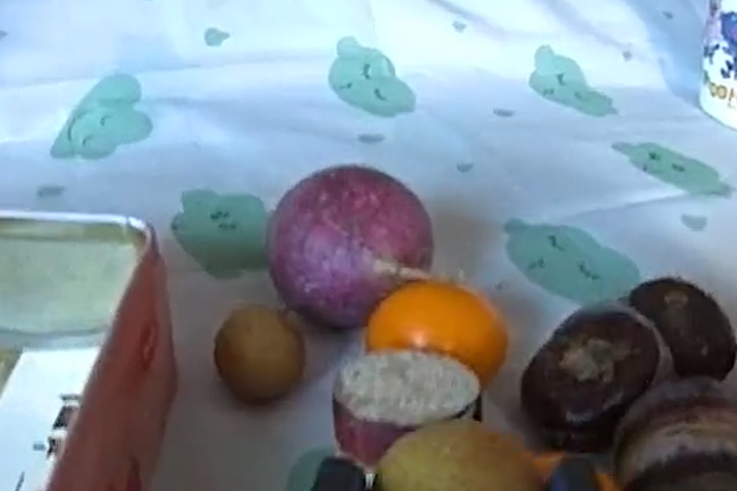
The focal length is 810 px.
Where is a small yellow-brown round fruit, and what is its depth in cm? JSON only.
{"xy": [255, 343], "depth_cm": 21.3}
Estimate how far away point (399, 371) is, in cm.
19.3
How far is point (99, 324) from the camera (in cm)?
22.5
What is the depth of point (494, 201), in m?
0.341
